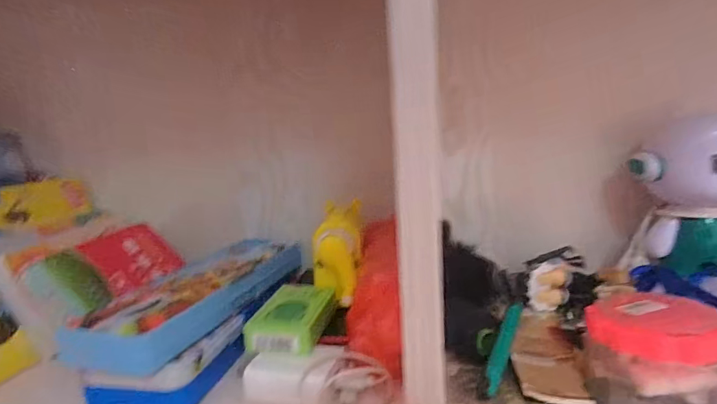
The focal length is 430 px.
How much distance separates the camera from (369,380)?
28.7cm

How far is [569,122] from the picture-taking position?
1.768 feet

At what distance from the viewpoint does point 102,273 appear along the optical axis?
1.215ft

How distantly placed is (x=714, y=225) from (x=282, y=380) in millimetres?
371

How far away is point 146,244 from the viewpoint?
436 mm

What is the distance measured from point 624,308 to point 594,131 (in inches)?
12.58

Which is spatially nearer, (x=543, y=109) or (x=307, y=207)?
(x=307, y=207)

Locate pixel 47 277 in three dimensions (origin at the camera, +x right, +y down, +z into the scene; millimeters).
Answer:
(-247, 60, 345)

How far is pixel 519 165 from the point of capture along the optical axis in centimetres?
56.1

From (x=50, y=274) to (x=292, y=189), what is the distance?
230 mm

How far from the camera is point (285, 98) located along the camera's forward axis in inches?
18.22

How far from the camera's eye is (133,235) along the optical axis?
0.431 m

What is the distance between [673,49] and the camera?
1.577ft

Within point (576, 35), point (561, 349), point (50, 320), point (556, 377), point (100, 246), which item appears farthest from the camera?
point (576, 35)

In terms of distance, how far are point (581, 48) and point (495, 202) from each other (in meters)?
0.216

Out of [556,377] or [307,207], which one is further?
[307,207]

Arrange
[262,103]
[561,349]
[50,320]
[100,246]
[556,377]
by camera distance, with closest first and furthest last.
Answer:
[556,377] → [561,349] → [50,320] → [100,246] → [262,103]

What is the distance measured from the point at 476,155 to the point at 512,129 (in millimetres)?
57

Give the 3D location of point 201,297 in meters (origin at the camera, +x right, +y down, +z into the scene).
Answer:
(-0.117, 0.070, 0.322)

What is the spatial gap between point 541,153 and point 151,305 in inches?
18.60

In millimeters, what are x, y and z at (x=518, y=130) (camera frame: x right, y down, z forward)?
(211, -95, 568)

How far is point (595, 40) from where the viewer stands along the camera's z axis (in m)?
0.519

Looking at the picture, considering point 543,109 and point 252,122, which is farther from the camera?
point 543,109
